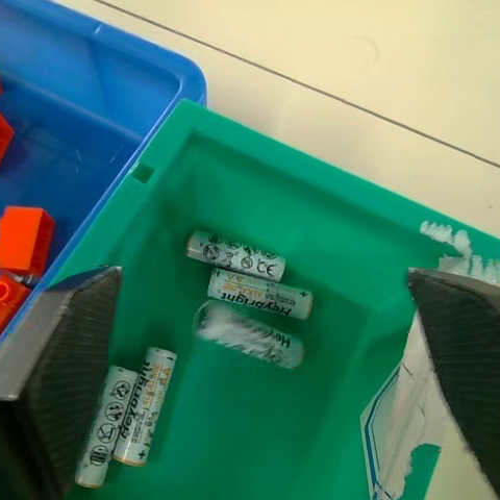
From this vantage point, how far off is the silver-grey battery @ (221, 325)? 0.205 m.
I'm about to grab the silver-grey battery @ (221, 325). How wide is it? 0.017 m.
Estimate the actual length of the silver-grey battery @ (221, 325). 0.057 m.
